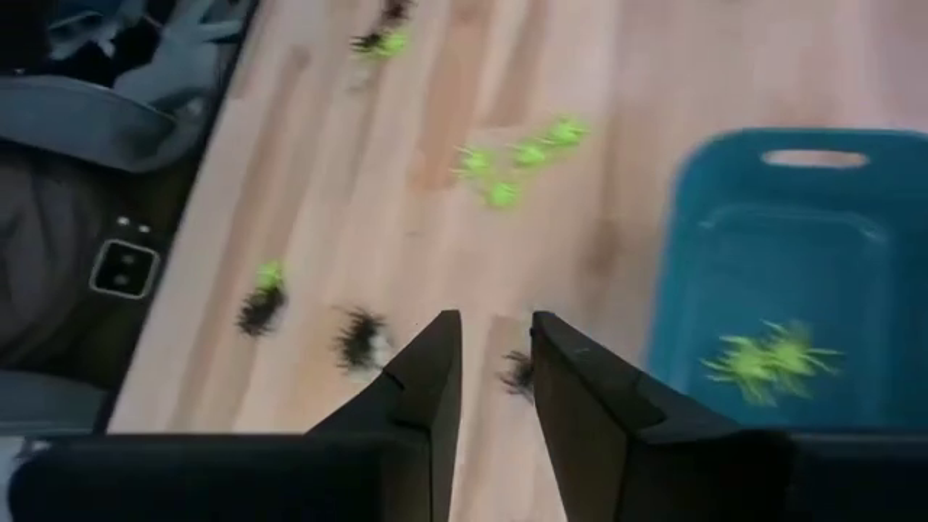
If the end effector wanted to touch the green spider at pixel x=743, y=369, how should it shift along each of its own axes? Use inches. 4.8in right; 2.8in down; 3.6in forward
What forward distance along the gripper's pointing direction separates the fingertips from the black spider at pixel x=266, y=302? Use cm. 22.6cm
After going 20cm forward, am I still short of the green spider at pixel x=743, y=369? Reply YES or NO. NO
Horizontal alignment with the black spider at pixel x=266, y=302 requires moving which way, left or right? Left
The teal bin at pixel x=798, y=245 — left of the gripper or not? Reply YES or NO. NO
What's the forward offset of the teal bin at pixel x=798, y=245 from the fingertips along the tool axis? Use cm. 11.9cm
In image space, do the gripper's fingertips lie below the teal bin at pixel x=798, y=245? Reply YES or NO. YES
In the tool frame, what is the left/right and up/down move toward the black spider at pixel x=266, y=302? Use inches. 6.2in left; 4.0in down
